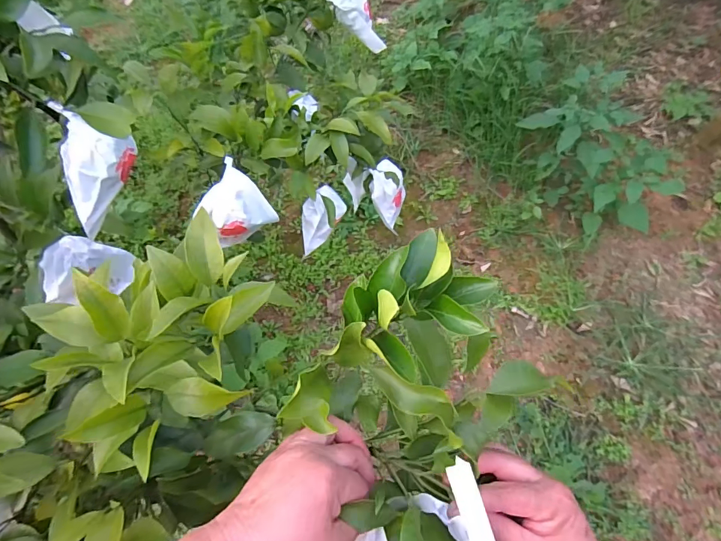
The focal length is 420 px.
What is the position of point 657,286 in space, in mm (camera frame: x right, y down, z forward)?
(1021, 52, 1443)

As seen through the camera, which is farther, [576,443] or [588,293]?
[588,293]

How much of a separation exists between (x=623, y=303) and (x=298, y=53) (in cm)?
130.3

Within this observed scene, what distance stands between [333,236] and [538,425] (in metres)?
0.91

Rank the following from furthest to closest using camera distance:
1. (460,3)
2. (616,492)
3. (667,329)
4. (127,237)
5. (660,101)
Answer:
(460,3) > (660,101) > (667,329) > (616,492) > (127,237)

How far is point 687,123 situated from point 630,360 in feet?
3.57

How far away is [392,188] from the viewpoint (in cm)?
93.0

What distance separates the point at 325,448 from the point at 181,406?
0.12 meters

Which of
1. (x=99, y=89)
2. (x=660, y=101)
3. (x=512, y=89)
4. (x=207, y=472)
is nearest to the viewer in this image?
(x=207, y=472)

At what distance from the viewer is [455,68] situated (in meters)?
1.64

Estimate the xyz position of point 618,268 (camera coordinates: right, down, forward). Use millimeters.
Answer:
(909, -10, 1479)

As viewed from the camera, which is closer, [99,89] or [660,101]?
[99,89]

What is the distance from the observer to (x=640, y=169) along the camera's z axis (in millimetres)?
1267

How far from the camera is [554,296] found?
1.41 meters

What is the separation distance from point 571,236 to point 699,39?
1274mm

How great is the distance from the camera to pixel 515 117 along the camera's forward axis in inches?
61.47

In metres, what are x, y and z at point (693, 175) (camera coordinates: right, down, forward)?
(1.290, -0.369, 1.617)

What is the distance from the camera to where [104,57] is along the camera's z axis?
223.6cm

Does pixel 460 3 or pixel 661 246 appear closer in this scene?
pixel 661 246

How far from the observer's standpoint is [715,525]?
1.10 metres

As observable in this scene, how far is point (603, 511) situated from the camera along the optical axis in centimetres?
106.8

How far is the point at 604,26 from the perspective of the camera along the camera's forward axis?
206.5 cm

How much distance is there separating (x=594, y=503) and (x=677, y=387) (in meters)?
0.49
